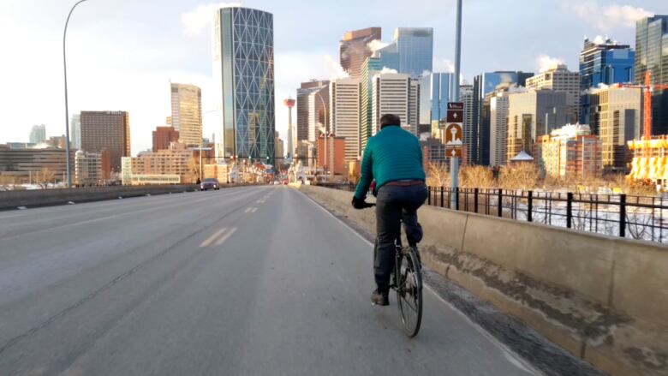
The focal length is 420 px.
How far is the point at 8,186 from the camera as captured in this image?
59.6m

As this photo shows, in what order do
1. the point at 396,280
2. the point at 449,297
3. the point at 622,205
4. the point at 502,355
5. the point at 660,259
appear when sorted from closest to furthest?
1. the point at 660,259
2. the point at 502,355
3. the point at 396,280
4. the point at 449,297
5. the point at 622,205

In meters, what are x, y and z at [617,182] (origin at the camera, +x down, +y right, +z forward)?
(-0.89, 42.30, 62.28)

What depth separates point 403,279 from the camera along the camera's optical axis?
13.0 feet

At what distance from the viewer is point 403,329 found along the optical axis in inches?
152

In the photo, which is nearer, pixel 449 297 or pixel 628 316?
pixel 628 316

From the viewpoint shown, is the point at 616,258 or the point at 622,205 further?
the point at 622,205

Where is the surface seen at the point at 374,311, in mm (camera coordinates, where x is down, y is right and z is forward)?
(1313, 433, 4449)

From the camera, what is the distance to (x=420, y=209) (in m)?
7.79

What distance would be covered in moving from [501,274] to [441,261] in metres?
1.76

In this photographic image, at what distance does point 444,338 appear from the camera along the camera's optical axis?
3.66 metres

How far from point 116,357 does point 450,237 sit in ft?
15.5

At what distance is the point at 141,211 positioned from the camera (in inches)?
675

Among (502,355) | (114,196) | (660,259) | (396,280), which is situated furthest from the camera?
(114,196)

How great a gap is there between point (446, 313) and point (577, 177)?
8757 centimetres

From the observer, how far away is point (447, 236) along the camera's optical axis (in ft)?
21.3

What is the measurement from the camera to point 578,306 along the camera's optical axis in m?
3.38

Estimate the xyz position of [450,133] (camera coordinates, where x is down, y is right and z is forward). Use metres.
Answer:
(-1.62, 3.46, 12.38)

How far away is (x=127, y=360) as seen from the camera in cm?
312

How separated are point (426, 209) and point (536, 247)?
11.5 ft

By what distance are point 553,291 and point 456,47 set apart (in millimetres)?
12176

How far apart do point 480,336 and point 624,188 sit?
52731 millimetres

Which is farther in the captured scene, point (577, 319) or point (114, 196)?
point (114, 196)
